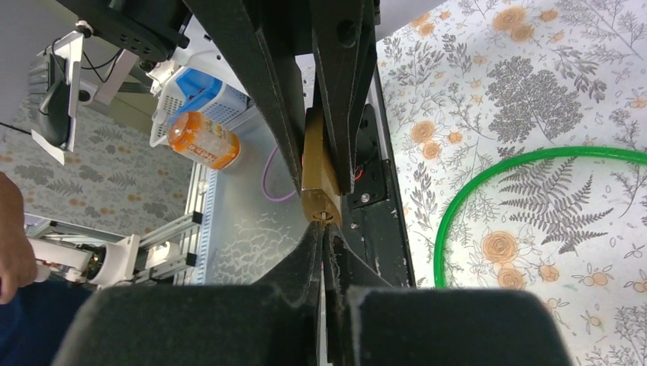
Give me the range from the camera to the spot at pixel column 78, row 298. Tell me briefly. About 83.4 cm.
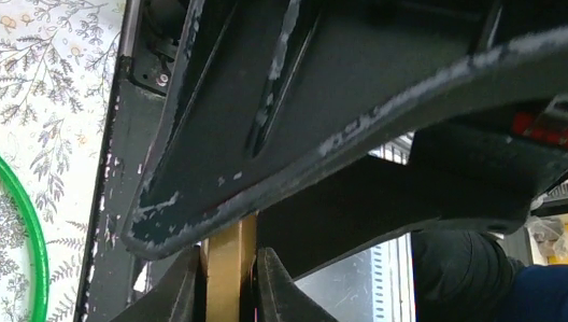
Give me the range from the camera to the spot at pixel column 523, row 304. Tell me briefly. About 95.6 cm.
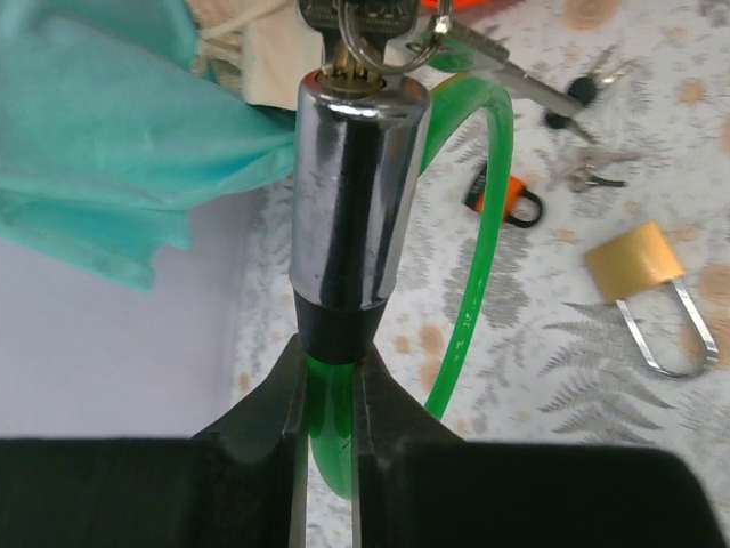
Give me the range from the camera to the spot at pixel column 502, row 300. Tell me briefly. About 46.3 cm.
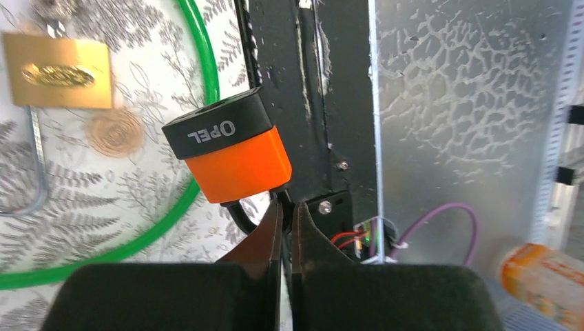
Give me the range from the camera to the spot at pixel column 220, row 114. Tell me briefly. About 11.2 cm.
